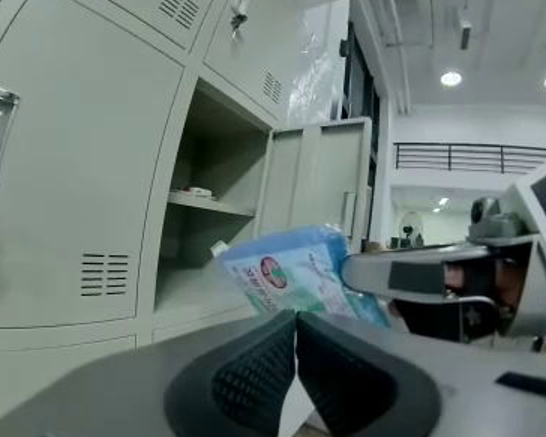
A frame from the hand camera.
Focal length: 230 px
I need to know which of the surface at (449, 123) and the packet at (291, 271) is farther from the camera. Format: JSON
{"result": "surface at (449, 123)"}
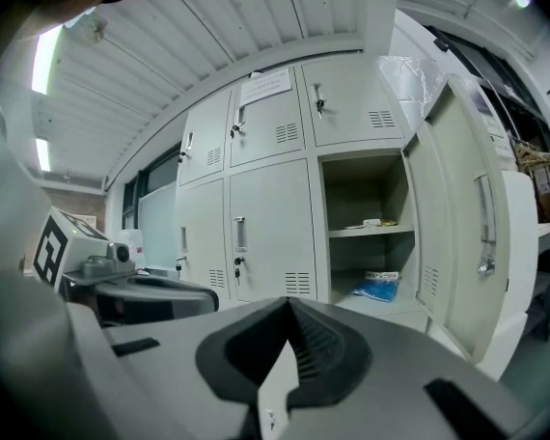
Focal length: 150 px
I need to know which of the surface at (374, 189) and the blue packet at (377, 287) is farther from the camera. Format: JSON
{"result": "surface at (374, 189)"}
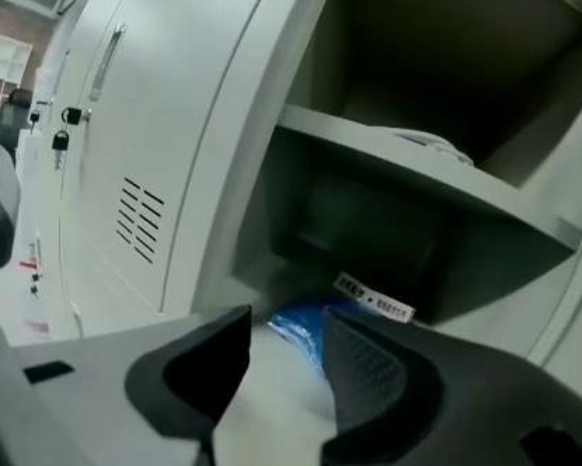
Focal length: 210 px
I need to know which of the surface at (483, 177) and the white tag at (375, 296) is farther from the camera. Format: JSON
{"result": "white tag at (375, 296)"}
